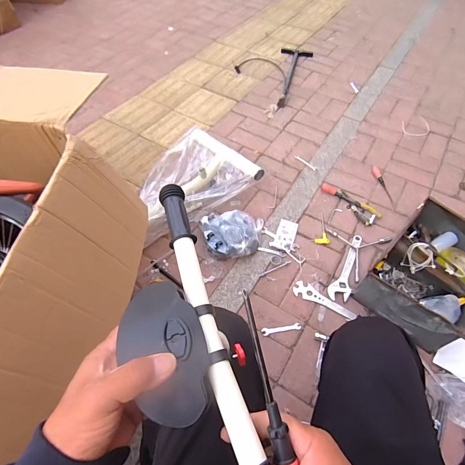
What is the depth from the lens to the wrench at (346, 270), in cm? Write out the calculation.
Edge pixels: (362, 237), (331, 300)
True size across the line of sight ≈ 24.3 cm
Apparent size = sqrt((362 - 331)^2 + (300 - 237)^2) = 70 px
Focal length ≈ 310 px
Distance from the camera = focal length * true size / apparent size = 310 * 24.3 / 70 = 107.6 cm
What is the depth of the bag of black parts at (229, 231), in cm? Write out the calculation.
Edge pixels: (200, 229), (260, 230)
True size across the line of sight ≈ 21.0 cm
Apparent size = sqrt((260 - 200)^2 + (230 - 229)^2) = 60 px
Distance from the camera = focal length * true size / apparent size = 310 * 21.0 / 60 = 108.5 cm
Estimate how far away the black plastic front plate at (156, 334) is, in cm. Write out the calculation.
Edge pixels: (148, 284), (183, 428)
True size across the line of sight ≈ 12.8 cm
Apparent size = sqrt((183 - 148)^2 + (428 - 284)^2) = 148 px
Distance from the camera = focal length * true size / apparent size = 310 * 12.8 / 148 = 26.8 cm
